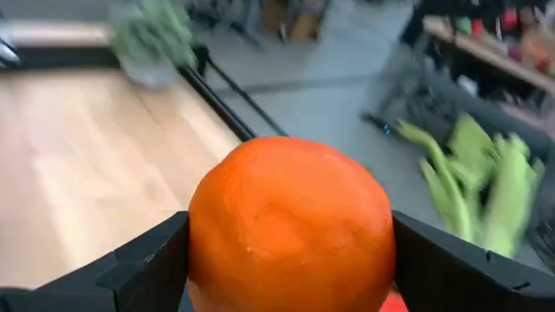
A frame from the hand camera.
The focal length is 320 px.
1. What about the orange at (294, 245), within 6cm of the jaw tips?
yes
